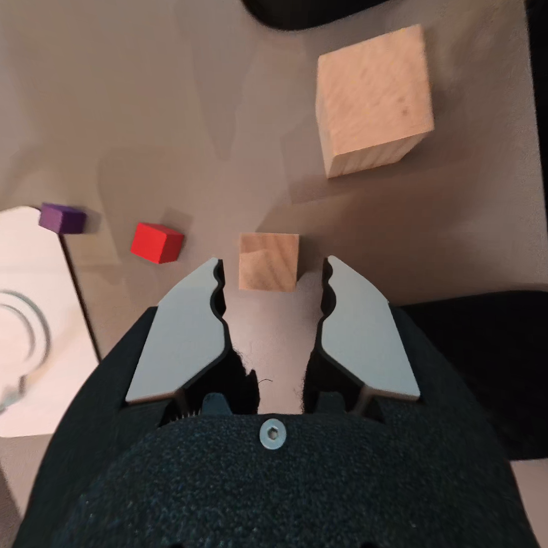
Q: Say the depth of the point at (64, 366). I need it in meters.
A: 0.230
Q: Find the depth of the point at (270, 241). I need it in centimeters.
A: 15.0
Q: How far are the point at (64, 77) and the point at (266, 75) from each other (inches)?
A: 6.7
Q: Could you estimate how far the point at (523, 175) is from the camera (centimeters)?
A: 15.8
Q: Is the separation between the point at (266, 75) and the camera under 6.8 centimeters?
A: No
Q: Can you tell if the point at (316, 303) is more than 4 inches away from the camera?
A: Yes
